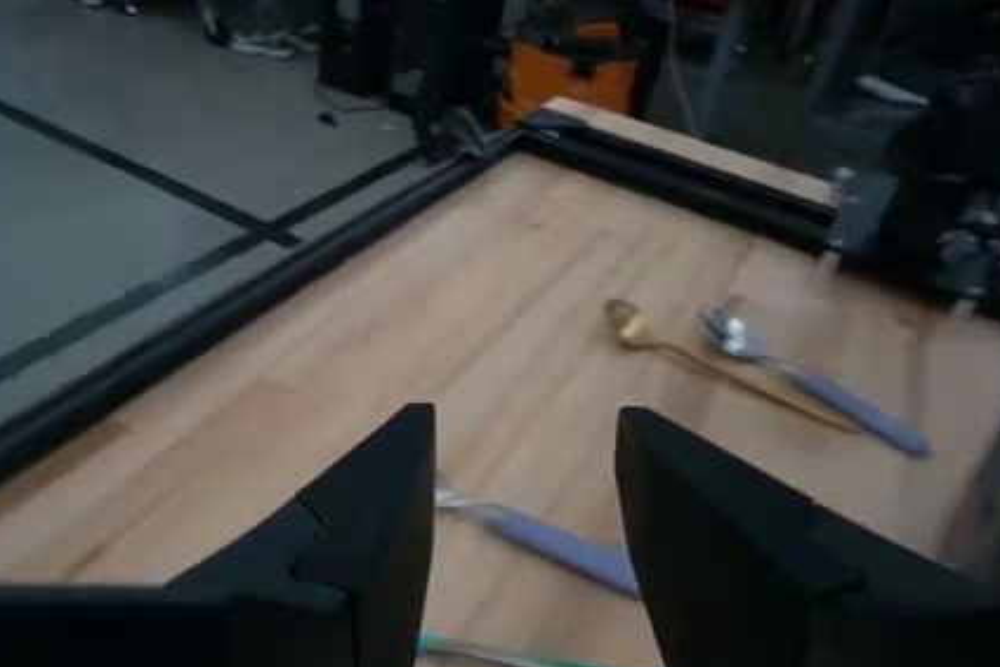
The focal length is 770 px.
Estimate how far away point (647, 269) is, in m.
0.615
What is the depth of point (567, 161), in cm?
75.8
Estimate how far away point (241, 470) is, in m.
0.393
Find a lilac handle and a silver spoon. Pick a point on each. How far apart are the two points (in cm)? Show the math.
Lilac handle: at (812, 382), depth: about 51.3 cm
Silver spoon: at (729, 331), depth: about 54.3 cm
Difference in the image plane: about 5.8 cm
Depth difference = 54.3 - 51.3 = 3.0 cm
Total distance = sqrt(difference in the image plane^2 + depth difference^2) = sqrt(5.8^2 + 3.0^2) = 6.5 cm
